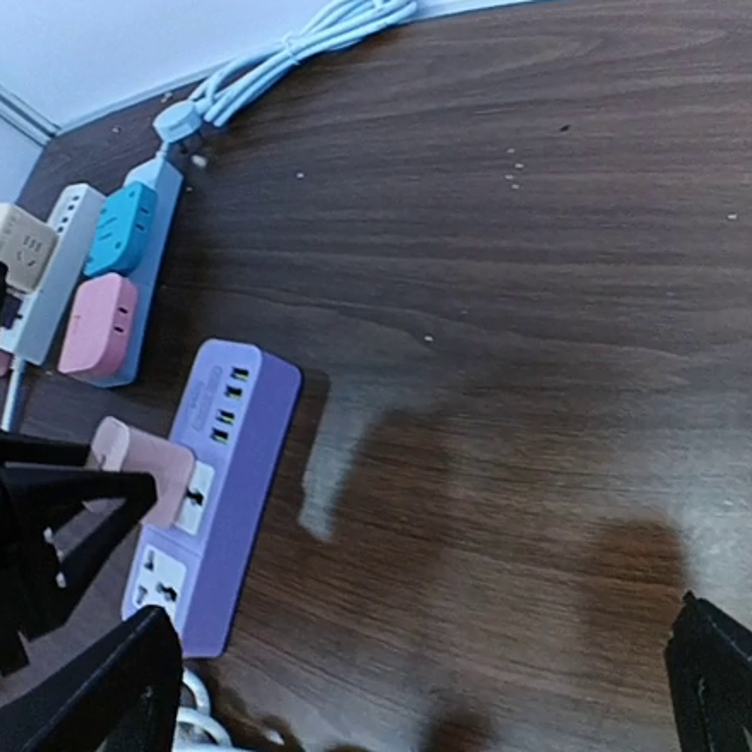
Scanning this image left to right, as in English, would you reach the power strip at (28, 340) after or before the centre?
before
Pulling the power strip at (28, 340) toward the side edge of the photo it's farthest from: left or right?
right
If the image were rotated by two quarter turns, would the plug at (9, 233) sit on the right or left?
right
